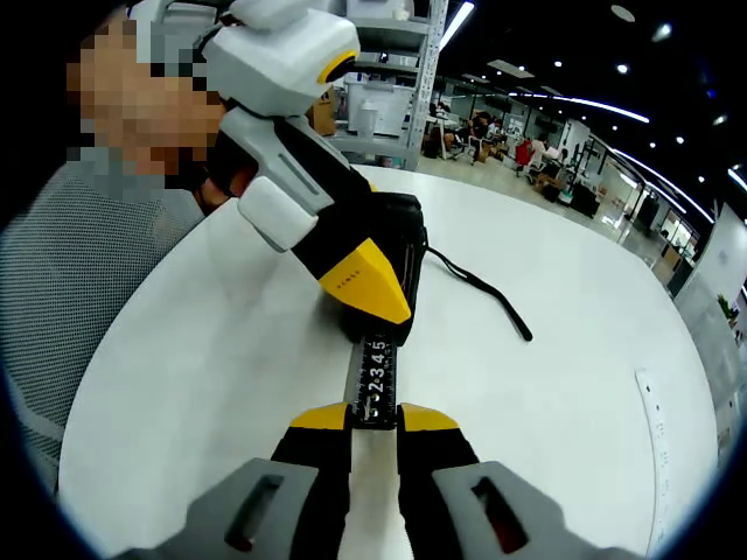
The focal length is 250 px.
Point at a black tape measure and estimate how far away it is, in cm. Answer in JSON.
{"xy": [375, 407], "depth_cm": 11.7}
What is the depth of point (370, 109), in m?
0.862
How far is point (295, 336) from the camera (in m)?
0.166
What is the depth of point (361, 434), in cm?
12.3
